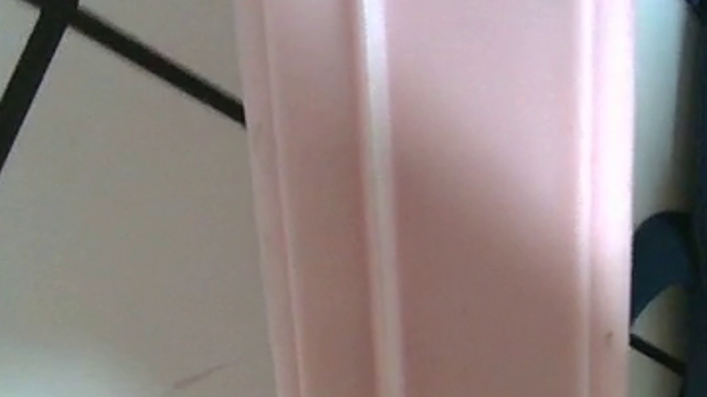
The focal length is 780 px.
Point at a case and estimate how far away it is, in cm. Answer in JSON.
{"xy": [445, 255], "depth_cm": 5.4}
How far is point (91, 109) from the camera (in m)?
0.122
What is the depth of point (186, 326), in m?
0.136
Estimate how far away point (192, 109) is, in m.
0.133
